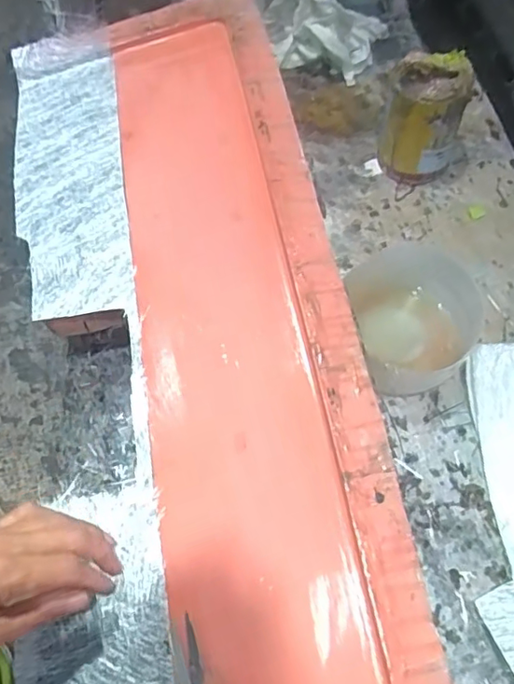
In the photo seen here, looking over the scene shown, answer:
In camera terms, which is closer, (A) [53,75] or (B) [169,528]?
(B) [169,528]

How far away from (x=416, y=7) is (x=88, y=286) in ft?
6.031

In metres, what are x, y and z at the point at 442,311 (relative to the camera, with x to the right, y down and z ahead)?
(0.224, -0.036, 0.669)

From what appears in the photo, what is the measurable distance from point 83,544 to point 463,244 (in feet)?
2.006

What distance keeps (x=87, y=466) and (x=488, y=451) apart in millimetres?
441

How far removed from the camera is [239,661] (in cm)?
39.2

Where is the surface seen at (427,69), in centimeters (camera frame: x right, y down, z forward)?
(22.6, -36.0, 74.4)

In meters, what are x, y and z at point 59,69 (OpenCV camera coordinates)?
(-0.232, -0.320, 0.665)

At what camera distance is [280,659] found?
1.290 ft

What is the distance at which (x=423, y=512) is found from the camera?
58.6cm

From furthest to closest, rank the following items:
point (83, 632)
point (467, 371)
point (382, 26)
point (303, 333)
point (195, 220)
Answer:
point (382, 26) → point (467, 371) → point (195, 220) → point (303, 333) → point (83, 632)

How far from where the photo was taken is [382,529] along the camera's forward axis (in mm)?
427

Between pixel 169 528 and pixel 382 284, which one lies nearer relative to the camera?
pixel 169 528

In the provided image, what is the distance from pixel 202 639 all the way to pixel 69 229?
0.397 metres

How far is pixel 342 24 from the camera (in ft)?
2.842

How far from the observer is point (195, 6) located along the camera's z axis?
2.255 ft

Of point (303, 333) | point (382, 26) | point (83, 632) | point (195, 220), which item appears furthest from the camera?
point (382, 26)

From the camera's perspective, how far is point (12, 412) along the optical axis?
53.20 inches

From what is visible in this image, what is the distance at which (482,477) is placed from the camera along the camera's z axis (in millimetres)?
607

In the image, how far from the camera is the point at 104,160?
599 mm

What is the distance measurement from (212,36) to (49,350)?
3.089 feet

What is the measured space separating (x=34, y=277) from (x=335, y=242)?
1.298 ft
